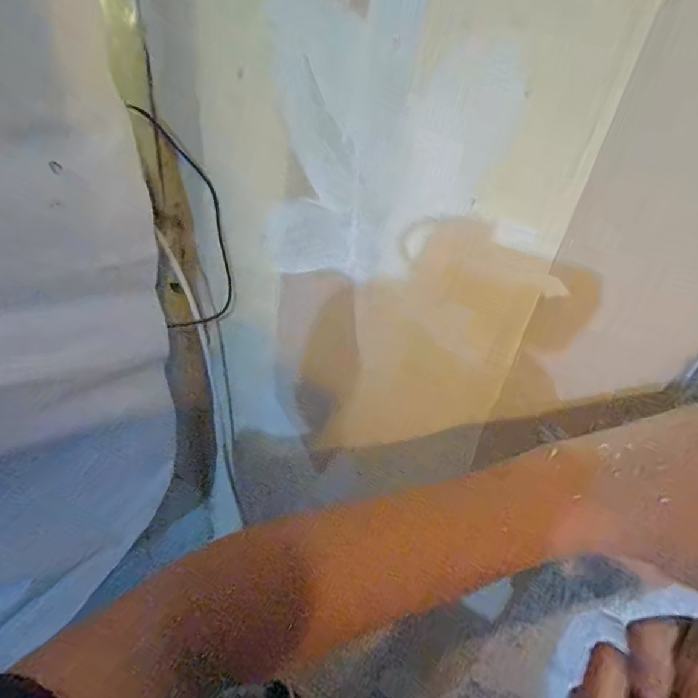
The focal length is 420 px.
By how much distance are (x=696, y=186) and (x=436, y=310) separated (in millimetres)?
156

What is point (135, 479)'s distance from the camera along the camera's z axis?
1.401ft

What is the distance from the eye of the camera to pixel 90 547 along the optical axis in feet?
1.363

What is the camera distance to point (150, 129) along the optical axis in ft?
1.181

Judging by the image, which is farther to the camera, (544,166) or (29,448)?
(29,448)

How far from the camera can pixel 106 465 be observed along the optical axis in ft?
1.294

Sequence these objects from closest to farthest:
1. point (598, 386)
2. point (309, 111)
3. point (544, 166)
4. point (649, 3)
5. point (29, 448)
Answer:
point (649, 3), point (544, 166), point (598, 386), point (309, 111), point (29, 448)

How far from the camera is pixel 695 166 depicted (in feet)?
0.664

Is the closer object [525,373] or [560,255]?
[560,255]

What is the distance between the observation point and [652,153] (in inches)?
8.15

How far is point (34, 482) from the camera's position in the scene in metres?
0.349

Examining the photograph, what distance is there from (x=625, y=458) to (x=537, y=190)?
5.77 inches

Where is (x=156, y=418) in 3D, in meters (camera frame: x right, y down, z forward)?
(-0.189, 0.067, 0.416)

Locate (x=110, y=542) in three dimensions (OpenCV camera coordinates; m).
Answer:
(-0.241, 0.196, 0.433)

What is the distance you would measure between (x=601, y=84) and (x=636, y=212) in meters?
0.066

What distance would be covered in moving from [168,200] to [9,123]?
0.579 feet

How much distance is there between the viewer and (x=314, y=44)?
0.916 ft

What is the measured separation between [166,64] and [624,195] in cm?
36.4

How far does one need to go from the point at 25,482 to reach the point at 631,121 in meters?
0.474

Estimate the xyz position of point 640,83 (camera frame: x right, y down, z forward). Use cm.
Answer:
(13.6, -12.4, 19.4)

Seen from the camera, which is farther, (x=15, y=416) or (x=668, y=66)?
(x=15, y=416)

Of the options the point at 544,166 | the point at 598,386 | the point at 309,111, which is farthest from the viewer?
the point at 309,111

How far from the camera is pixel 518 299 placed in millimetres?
268
